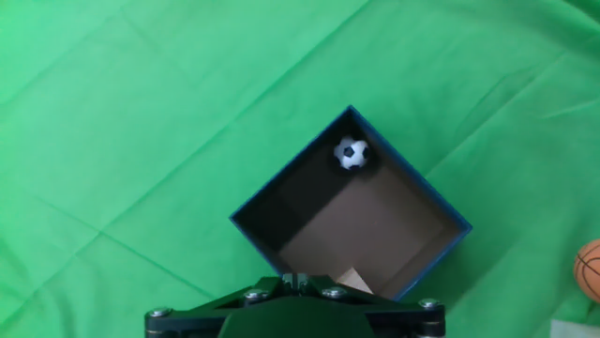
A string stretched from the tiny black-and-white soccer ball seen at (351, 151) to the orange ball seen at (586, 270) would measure 23.3 centimeters.
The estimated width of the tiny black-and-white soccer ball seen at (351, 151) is 3.2 centimeters.
